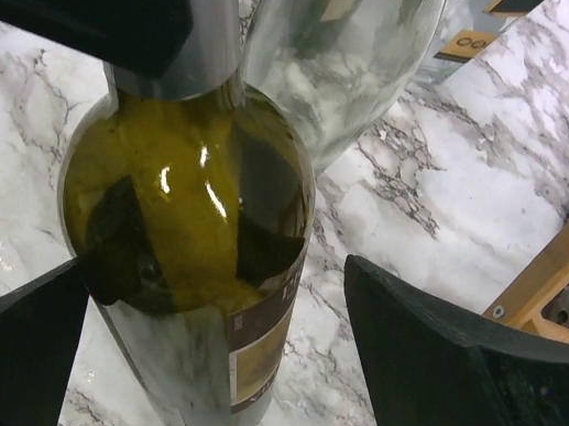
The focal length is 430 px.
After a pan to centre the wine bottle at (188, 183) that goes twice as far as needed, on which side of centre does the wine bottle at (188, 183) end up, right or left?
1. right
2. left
1. right
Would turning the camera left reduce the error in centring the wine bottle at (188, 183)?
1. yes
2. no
1. yes
